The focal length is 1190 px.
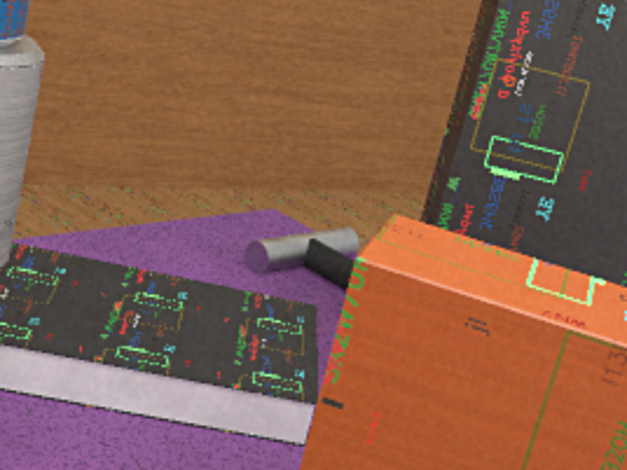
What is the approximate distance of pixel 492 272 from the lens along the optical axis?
1.341 ft

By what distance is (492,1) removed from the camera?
57.0 cm

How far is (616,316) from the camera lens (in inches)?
15.60

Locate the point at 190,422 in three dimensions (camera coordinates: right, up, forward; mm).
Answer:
(-71, -109, 713)

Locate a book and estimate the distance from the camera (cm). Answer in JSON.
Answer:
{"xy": [153, 347], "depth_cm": 72.9}

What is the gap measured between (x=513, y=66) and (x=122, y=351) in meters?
0.30

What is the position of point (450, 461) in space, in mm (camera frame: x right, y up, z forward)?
(46, -77, 402)

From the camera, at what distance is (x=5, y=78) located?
0.53 m

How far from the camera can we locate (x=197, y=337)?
75.4 centimetres

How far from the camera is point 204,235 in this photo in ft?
3.29

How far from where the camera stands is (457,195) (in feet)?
1.91

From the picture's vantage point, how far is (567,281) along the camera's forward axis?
41.8cm
